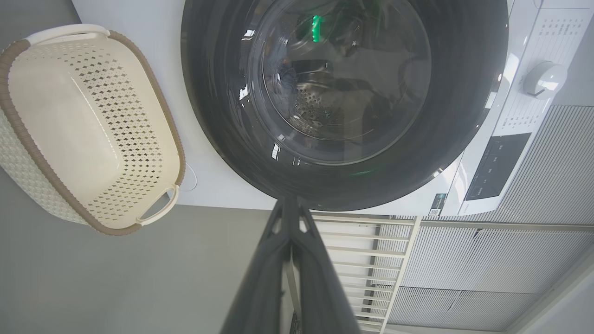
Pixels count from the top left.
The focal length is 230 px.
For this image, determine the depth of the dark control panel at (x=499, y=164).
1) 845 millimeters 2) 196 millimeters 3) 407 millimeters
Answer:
3
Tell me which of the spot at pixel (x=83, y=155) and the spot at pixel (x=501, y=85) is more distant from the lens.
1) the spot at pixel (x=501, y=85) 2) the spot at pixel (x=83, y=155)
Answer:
2
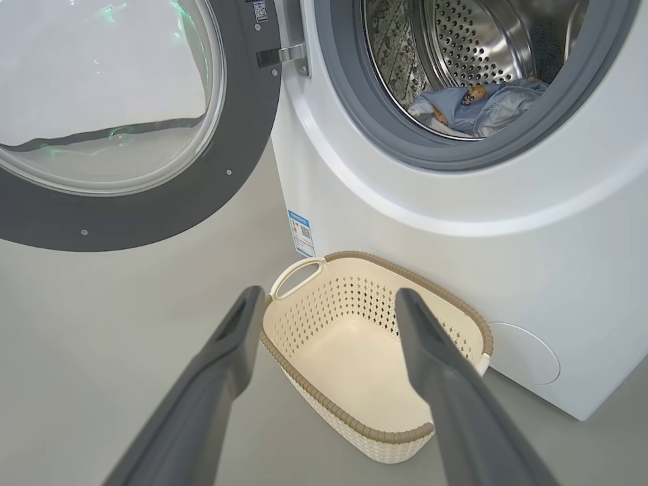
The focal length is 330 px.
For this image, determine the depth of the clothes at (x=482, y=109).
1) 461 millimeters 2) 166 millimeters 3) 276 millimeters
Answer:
1
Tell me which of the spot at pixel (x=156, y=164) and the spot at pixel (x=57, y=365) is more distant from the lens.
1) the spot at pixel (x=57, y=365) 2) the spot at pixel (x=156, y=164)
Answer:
1
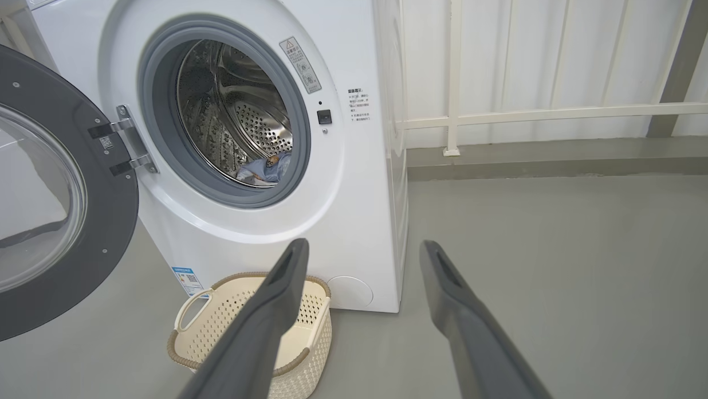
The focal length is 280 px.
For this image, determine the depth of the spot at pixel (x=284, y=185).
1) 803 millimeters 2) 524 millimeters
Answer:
2
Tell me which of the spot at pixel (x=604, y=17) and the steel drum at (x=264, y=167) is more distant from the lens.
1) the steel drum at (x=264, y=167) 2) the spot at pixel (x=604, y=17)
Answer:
2
